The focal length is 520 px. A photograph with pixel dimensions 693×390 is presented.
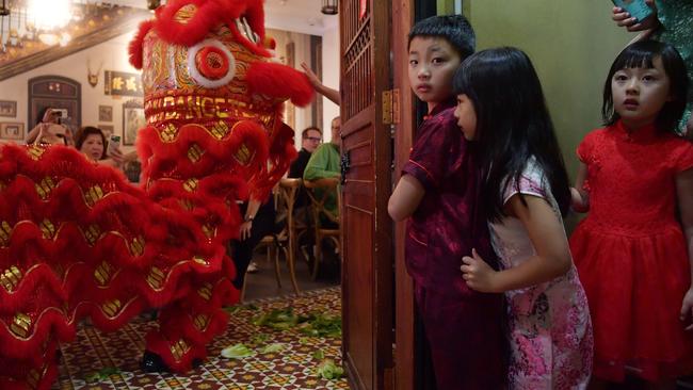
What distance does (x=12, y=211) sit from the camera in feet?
6.20

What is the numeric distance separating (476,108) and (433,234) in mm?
301

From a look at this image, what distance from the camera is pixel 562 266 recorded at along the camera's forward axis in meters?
1.00

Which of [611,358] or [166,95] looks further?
[166,95]

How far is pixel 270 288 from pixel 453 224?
349 centimetres

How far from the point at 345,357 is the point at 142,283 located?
946mm

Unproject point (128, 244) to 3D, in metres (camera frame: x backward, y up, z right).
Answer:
(-2.16, -0.21, -0.91)

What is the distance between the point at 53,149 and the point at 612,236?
6.35ft

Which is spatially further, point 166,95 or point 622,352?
point 166,95

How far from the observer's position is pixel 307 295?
4.10 m

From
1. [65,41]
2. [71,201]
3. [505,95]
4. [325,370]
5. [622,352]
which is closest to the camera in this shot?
[505,95]

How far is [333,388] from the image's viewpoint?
226 centimetres

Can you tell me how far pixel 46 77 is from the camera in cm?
579

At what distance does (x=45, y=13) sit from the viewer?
5.76 meters

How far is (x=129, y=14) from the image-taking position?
6.29m

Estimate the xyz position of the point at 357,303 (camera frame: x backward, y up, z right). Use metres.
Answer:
(-2.01, -0.42, 0.04)

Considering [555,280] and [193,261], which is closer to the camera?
[555,280]

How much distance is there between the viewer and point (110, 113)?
6152 mm

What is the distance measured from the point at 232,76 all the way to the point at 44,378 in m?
1.47

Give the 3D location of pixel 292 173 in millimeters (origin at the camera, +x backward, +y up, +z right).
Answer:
(-5102, 216, -532)

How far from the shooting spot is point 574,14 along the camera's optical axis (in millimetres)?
1710

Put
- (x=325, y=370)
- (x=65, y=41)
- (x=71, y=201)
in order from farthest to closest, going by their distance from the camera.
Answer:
(x=65, y=41) > (x=325, y=370) > (x=71, y=201)

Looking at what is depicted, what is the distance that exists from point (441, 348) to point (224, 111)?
159 centimetres
